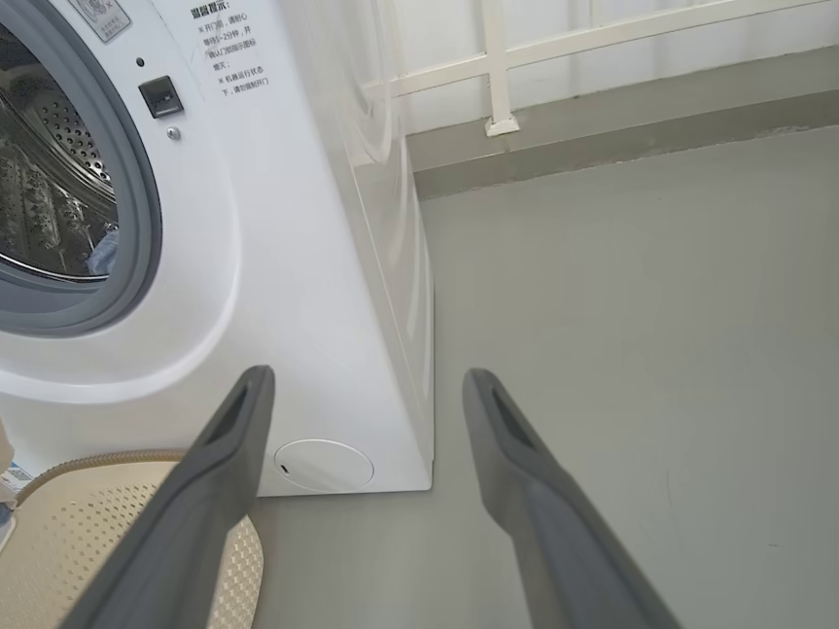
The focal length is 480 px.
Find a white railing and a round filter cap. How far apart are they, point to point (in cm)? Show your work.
White railing: at (613, 34), depth ~ 92.1 cm
Round filter cap: at (323, 463), depth ~ 51.0 cm
Difference across the image ~ 88.2 cm
Depth difference = 92.1 - 51.0 = 41.1 cm
Distance = sqrt(difference across the image**2 + depth difference**2) = sqrt(88.2**2 + 41.1**2) = 97.3 cm
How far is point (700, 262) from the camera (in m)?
0.689
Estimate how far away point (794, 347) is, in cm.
54.0
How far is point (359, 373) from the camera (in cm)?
41.3
